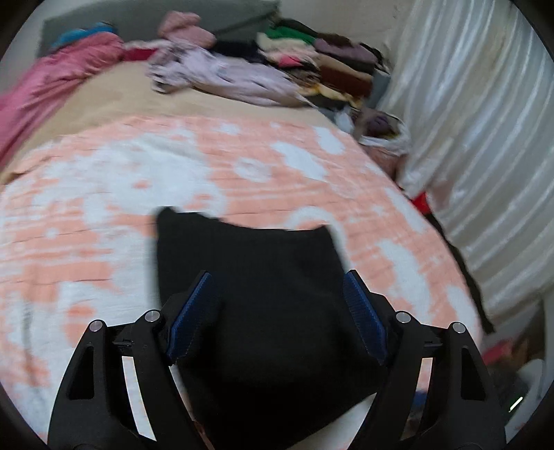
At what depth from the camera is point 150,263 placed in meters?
0.212

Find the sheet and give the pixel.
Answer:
[104, 100]

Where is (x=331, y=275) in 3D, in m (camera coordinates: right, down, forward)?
(0.068, 0.068, 0.251)

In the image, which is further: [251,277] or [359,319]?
[251,277]

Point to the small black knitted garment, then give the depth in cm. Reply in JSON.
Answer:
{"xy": [263, 277], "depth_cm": 22.3}

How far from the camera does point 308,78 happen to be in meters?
1.231

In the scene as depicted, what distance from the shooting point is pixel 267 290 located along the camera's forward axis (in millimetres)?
215

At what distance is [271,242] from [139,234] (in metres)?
0.170

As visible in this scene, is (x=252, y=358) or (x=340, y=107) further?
(x=340, y=107)

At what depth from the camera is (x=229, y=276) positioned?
0.213 m

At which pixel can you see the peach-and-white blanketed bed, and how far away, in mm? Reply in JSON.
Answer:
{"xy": [104, 207], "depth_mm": 230}

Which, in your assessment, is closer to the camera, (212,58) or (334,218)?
(334,218)

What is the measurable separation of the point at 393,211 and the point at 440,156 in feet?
3.590

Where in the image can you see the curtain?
(485,120)

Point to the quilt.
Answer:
[52,79]

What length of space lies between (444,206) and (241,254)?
1.565 m

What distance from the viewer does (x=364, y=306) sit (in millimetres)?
83

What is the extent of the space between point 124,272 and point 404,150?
1594 mm

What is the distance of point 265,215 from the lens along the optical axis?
0.311m

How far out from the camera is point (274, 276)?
22.7cm

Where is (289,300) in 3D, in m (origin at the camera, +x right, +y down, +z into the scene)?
(0.015, 0.084, 0.214)

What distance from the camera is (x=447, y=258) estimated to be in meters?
0.381
